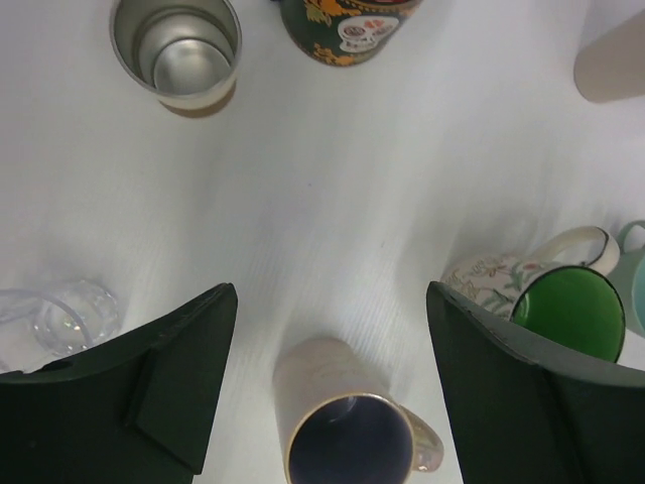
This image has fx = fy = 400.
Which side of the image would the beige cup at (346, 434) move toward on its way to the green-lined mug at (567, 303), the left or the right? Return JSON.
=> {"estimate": "right"}
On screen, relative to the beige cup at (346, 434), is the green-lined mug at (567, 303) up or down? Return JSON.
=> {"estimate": "up"}
